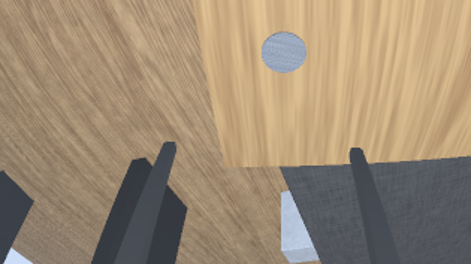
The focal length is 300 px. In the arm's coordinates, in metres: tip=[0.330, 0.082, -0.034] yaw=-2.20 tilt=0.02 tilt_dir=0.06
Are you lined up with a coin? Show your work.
Coin: pixel (283, 52)
Spot straight below the gripper: (266, 82)
Error right in the image ≈ 0.009 m
Error up in the image ≈ 0.023 m
Image right, in the arm's axes = (cos(yaw), sin(yaw)) = (cos(-2.20), sin(-2.20)) = (-0.589, -0.808)
Image up, in the arm's axes = (-sin(yaw), cos(yaw)) = (0.808, -0.589)
Move = error right × image right + error up × image up = 0.009 × (-0.589, -0.808) + 0.023 × (0.808, -0.589) = (0.013, -0.021) m
Target = tip + move = (0.330, 0.082) + (0.013, -0.021) = (0.343, 0.061) m
Length of the move = √(0.013² + (-0.021)²) = 0.025 m
Lined up (within 0.02 m)? 0.025 ≥ 0.02, so no
